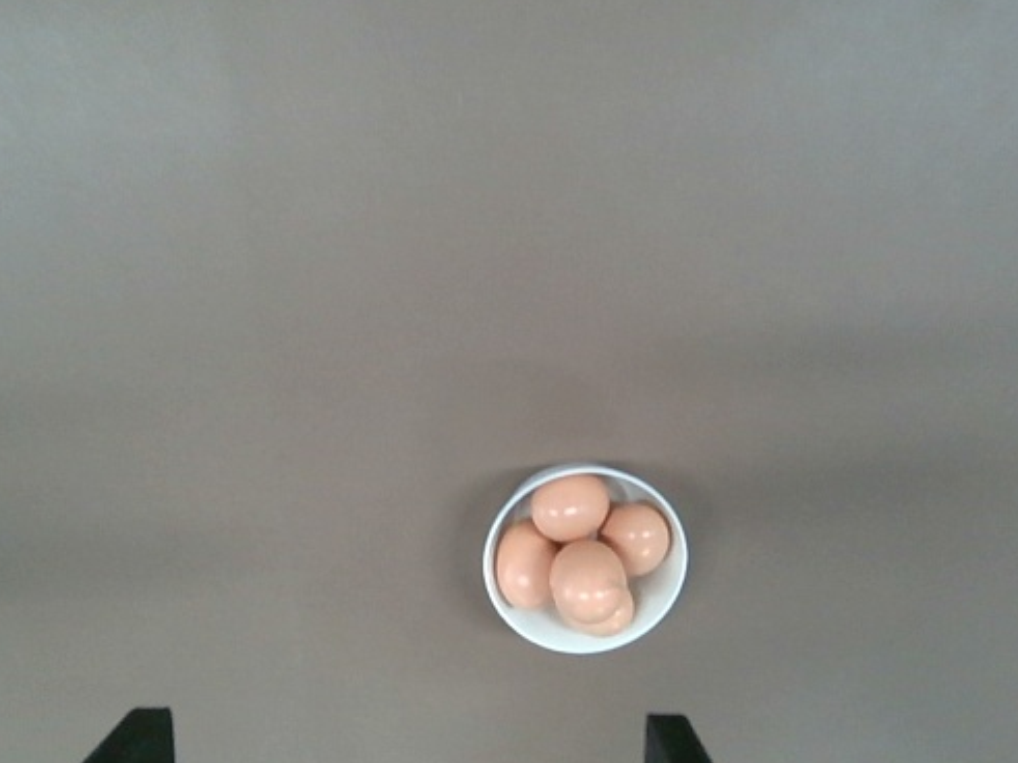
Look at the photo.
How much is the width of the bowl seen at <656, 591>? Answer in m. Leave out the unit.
0.120
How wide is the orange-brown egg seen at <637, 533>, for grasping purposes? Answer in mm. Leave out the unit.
33
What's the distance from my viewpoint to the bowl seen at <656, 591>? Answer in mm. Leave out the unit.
483
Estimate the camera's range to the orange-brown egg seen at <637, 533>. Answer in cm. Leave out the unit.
46.5
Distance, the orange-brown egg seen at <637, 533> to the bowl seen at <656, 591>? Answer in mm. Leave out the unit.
44
